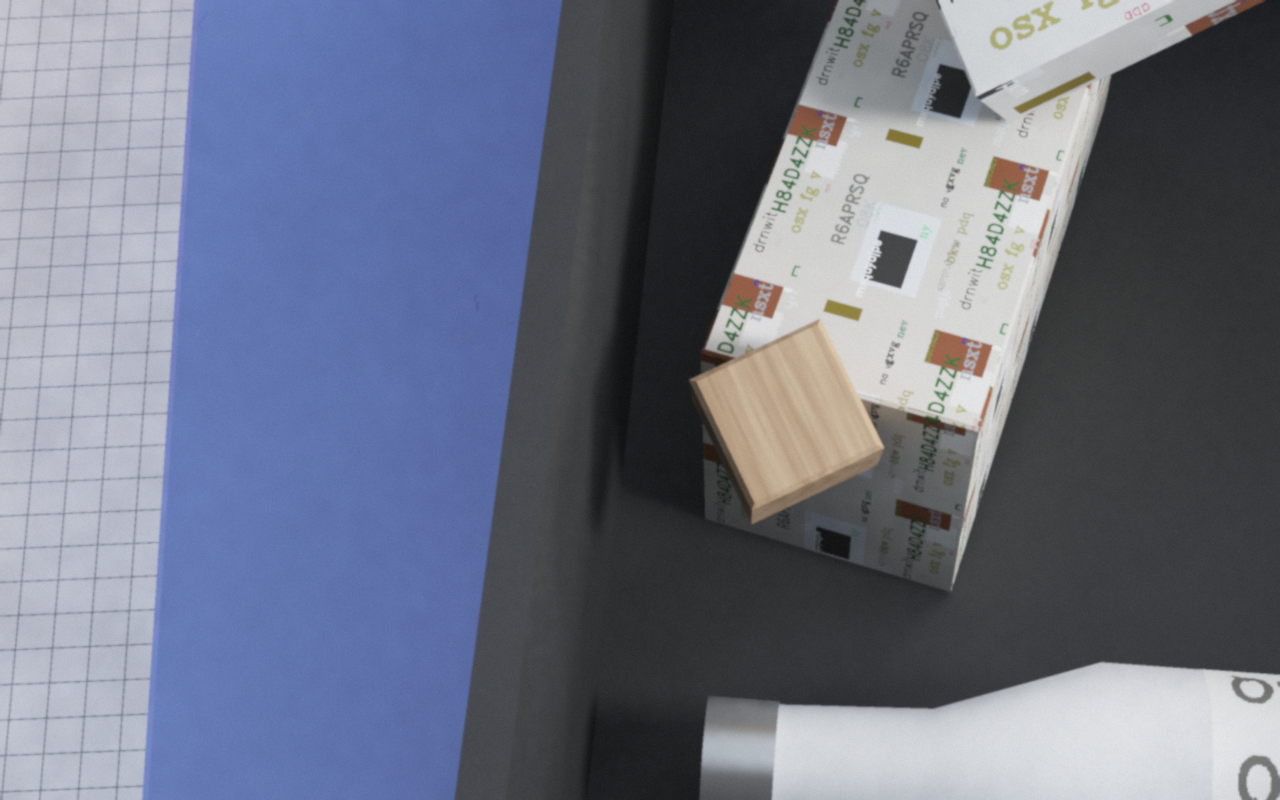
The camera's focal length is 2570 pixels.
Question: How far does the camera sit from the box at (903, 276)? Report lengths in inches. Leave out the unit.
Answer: 23.9

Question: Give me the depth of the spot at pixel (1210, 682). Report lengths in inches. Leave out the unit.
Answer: 23.6

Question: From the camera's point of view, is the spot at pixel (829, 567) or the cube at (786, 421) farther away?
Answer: spot at pixel (829, 567)

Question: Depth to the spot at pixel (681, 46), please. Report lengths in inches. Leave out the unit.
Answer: 29.7

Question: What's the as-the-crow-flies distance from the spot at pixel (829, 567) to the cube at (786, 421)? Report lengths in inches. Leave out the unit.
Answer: 4.6

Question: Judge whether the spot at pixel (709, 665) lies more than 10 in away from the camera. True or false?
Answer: true

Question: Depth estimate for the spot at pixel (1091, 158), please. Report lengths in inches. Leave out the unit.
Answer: 28.8

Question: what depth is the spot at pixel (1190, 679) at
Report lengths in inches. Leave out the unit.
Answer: 23.6

